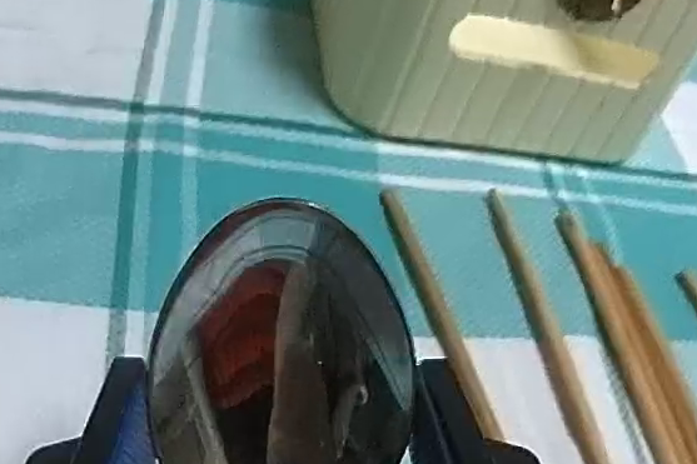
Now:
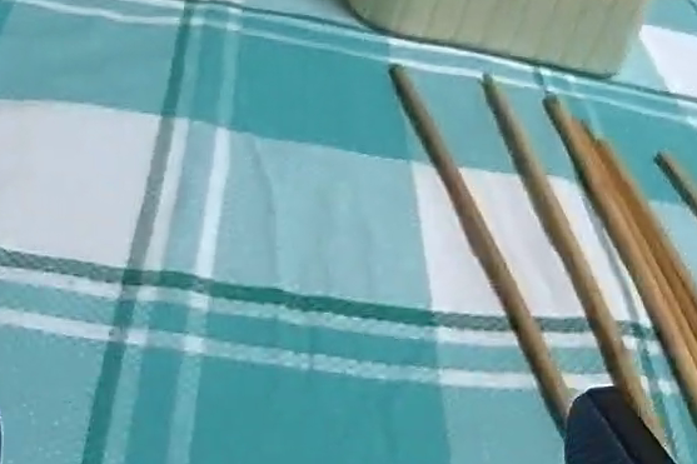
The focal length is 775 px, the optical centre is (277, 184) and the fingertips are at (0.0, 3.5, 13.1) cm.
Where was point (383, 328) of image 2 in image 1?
out of view
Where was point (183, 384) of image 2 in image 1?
out of view
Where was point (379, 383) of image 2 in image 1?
out of view
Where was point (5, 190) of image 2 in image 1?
out of view
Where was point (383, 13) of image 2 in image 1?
[370, 110]
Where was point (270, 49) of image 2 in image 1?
[236, 180]
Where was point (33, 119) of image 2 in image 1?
out of view
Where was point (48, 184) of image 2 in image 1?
out of view
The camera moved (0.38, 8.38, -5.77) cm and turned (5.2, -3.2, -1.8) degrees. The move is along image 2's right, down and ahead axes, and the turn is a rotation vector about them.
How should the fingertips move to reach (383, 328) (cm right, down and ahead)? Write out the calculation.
Match in image 1: out of view, so can't triangulate
Depth by eye: about 23.6 cm
Right of the camera = (x - centre x) * depth / focal length = (383 - 277) * 23.6 / 775 = 3.2 cm
Down from the camera = (y - centre y) * depth / focal length = (328 - 184) * 23.6 / 775 = 4.4 cm
From the fingertips = (right, down, depth) - fingertips = (3.2, 4.4, 23.6) - (0.0, 3.5, 13.1) = (3.2, 0.9, 10.5) cm
If I closed now, would that point be between the fingertips? no
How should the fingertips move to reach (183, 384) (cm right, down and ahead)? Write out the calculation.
Match in image 1: out of view, so can't triangulate
Depth by eye: about 20.8 cm
Right of the camera: about -2.6 cm
Down from the camera: about 5.5 cm
From the fingertips = (right, down, depth) - fingertips = (-2.6, 5.5, 20.8) - (0.0, 3.5, 13.1) = (-2.6, 2.0, 7.7) cm
If I closed now, would that point be between the fingertips? no
